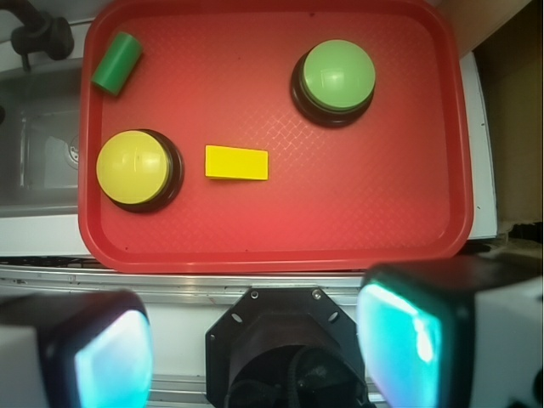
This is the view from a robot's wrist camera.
(1) Quick check: how far is pixel (x=80, y=227) from pixel (x=218, y=333) in inches? No need to be exact.
Solution: 7
(2) From the camera, how far is pixel (x=275, y=235) in inches? No need to be exact.
Solution: 12
(3) What's the range from the camera to pixel (x=80, y=227) in inches? No need to be exact.
Solution: 11
(4) What is the depth value of pixel (x=240, y=99) in inches? No need to be exact.
Solution: 12
(5) Tell me how far into the scene pixel (x=282, y=92) sits, measured from the camera. Answer in inches. No need to be exact.
Solution: 12
(6) Tell me the distance from the viewpoint to pixel (x=216, y=314). Answer in inches. No need to be exact.
Solution: 12
